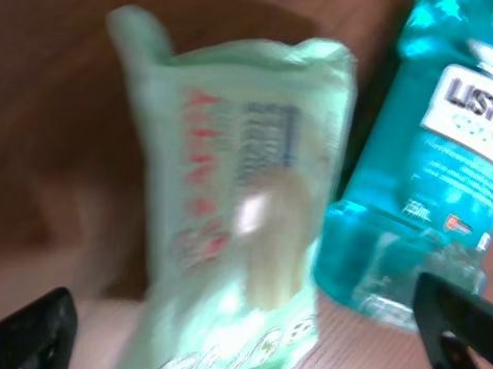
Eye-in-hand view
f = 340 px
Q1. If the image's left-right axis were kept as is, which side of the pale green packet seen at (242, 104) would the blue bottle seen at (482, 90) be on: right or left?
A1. right

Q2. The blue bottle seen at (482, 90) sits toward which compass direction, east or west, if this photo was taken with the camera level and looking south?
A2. west

